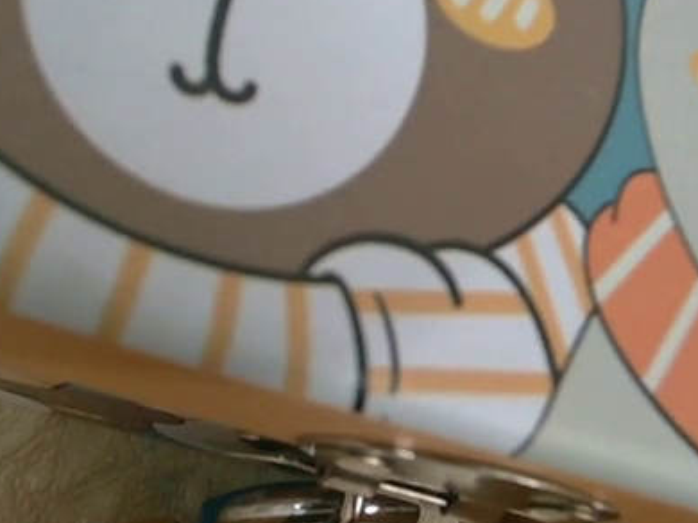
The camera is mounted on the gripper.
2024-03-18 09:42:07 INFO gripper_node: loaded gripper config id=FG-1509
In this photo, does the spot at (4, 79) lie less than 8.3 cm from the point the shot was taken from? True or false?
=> true
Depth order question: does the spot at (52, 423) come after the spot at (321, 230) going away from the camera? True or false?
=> true
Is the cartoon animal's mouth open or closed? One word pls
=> Closed
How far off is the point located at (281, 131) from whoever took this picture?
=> ~4 cm
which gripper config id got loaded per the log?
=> FG-1509
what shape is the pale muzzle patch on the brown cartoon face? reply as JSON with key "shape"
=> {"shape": "rounded"}
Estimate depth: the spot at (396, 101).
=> ~5 cm
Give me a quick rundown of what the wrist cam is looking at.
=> It's a close-up of a cartoon animal illustration, with a brown face, a pale muzzle and a striped scarf. Shiny metal hardware runs along the bottom of the frame, with a beige textured surface at the lower left. The picture is a bit blurry.
